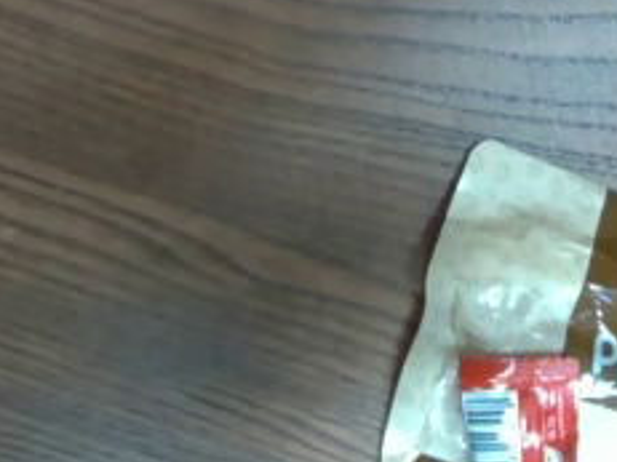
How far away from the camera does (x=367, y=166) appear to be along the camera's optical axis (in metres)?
0.261

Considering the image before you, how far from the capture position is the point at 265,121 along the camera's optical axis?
0.261 metres

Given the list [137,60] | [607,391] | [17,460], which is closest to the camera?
[607,391]

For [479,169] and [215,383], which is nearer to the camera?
[479,169]

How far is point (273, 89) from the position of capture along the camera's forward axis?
26.0 centimetres

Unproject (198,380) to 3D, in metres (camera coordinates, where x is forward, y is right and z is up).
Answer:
(0.278, -0.033, -0.046)

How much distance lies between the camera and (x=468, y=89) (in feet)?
0.836

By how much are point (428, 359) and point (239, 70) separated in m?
0.102

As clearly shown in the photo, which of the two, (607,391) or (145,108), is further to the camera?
(145,108)

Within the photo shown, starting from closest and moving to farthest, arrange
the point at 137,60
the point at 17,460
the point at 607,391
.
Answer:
the point at 607,391 → the point at 137,60 → the point at 17,460

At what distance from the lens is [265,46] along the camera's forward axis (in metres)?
0.257

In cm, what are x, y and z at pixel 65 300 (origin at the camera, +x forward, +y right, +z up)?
(27.6, -7.3, -2.1)

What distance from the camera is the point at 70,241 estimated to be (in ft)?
0.895

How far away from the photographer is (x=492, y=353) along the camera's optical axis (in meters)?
0.244

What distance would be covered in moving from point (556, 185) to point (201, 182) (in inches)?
4.20

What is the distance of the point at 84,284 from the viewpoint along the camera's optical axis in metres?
0.275

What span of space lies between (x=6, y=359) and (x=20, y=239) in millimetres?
38

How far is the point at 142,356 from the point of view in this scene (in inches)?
10.93

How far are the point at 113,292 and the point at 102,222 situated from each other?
2.2 cm

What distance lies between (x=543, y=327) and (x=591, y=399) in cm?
2.4

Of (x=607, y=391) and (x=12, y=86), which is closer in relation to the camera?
(x=607, y=391)

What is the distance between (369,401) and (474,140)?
0.290 ft

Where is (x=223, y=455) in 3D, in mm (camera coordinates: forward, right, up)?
(282, -26, -71)
